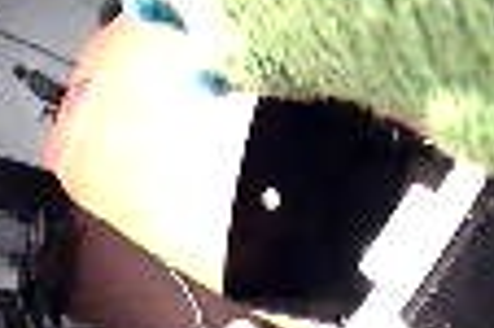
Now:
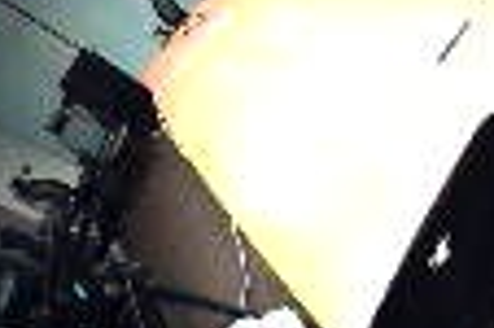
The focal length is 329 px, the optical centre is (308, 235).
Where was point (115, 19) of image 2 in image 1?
[2, 115]
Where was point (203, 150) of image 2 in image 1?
[114, 206]
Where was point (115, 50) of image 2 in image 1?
[10, 144]
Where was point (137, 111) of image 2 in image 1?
[47, 195]
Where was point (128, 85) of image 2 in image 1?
[32, 172]
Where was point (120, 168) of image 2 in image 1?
[50, 254]
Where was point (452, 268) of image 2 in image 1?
[289, 207]
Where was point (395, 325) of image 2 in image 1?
[242, 255]
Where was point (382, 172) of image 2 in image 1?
hidden
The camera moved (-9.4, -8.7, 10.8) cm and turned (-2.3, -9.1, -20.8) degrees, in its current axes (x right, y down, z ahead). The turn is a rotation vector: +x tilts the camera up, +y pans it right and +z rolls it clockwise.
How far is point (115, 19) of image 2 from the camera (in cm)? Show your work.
Same point in image 1: (2, 115)
Lens distortion: too large to triangulate
Depth by eye ~ 423.8 cm
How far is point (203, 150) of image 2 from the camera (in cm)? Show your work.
Same point in image 1: (114, 206)
Lens distortion: too large to triangulate
Depth by eye ~ 119.9 cm
